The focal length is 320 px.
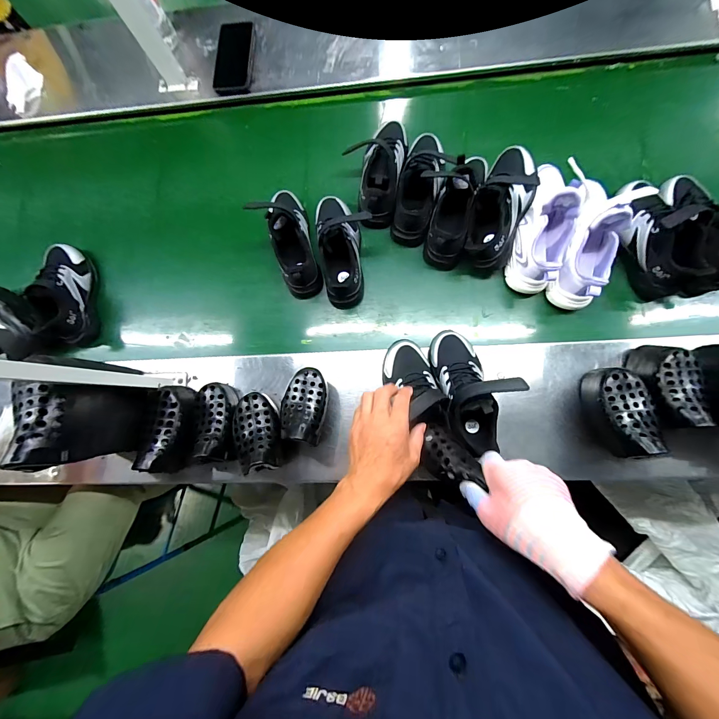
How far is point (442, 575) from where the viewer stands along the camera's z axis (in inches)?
11.61

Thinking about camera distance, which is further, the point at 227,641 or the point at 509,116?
the point at 509,116

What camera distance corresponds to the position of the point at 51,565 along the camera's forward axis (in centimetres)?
67.0

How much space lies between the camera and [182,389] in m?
0.605

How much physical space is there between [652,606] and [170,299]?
84.2 centimetres

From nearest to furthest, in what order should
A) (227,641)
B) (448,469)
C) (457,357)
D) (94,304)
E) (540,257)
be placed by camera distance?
1. (227,641)
2. (448,469)
3. (457,357)
4. (540,257)
5. (94,304)

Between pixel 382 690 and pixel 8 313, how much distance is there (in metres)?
0.870

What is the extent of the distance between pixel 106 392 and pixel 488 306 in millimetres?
686

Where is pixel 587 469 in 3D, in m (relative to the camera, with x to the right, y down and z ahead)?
(0.397, 0.192, 0.556)

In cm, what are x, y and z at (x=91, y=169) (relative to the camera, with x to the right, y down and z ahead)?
(-64.9, -46.1, 77.3)

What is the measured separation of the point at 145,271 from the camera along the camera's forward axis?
2.336ft

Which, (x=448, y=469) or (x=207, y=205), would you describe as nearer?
(x=448, y=469)

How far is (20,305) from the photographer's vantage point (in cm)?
61.6

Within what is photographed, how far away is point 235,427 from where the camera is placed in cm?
52.9

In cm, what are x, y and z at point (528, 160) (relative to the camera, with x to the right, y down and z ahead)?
(29.3, -34.6, 55.3)

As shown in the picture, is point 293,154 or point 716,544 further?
point 716,544

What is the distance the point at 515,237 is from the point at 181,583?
168.4cm

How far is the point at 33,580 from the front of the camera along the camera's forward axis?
667 mm

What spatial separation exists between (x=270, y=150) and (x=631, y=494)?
1189mm

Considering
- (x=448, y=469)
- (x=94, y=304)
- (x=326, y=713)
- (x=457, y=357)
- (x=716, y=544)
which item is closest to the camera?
(x=326, y=713)

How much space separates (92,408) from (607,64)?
113.6cm

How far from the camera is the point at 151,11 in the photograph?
62.2cm

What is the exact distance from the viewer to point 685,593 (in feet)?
2.587
